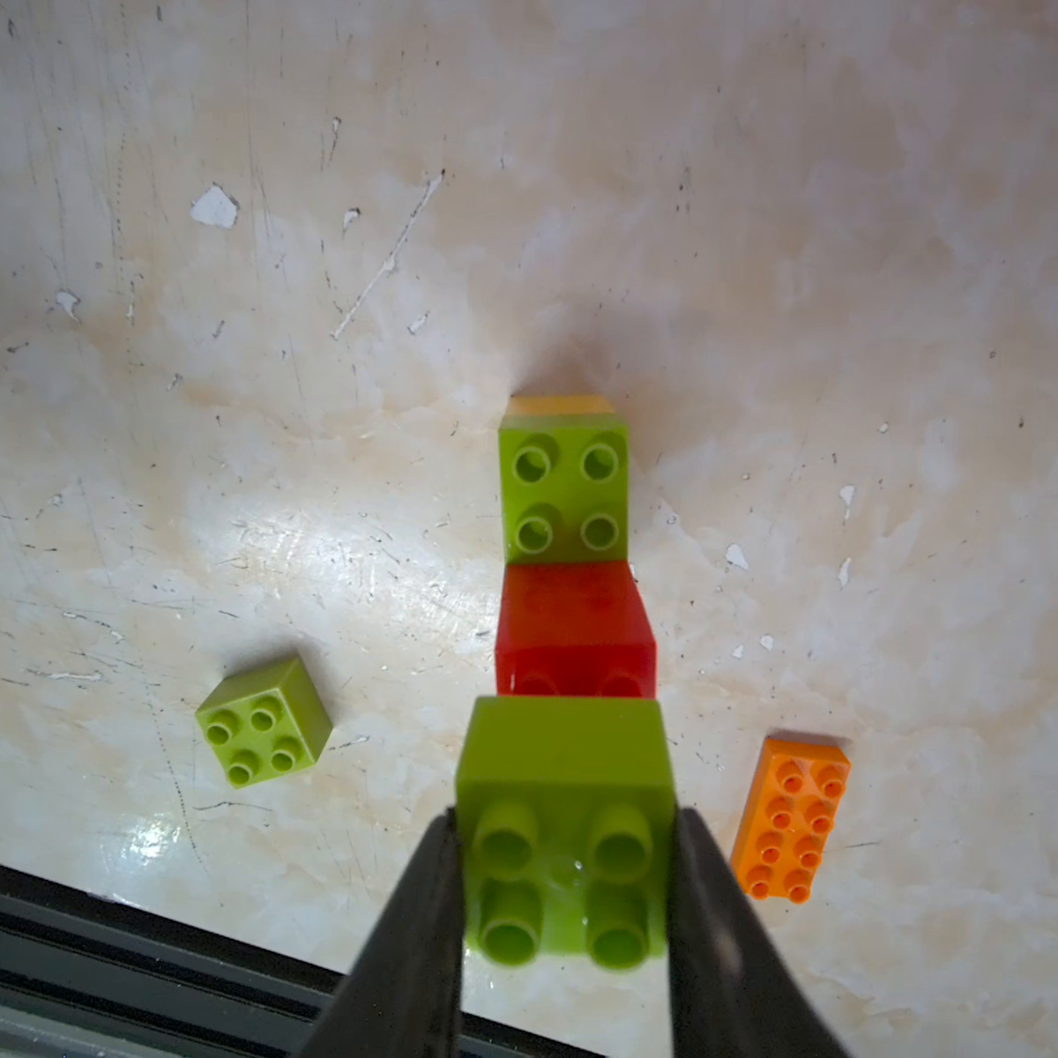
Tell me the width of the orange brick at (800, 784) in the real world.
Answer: 3.4 centimetres
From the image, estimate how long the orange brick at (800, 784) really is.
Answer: 6.3 centimetres
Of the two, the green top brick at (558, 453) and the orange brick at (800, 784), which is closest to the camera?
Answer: the green top brick
